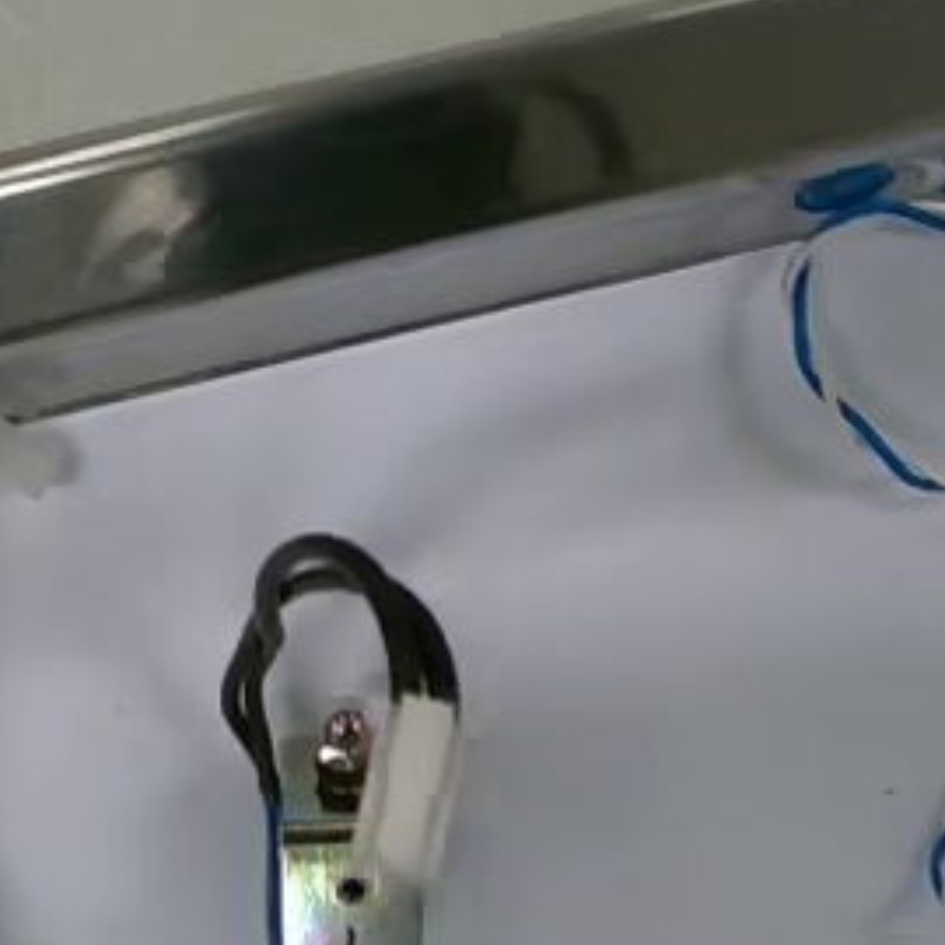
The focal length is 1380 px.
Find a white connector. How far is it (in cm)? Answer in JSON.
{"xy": [407, 810], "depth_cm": 13.1}
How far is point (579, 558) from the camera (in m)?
0.133
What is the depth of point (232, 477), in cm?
12.7
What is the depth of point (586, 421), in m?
0.128
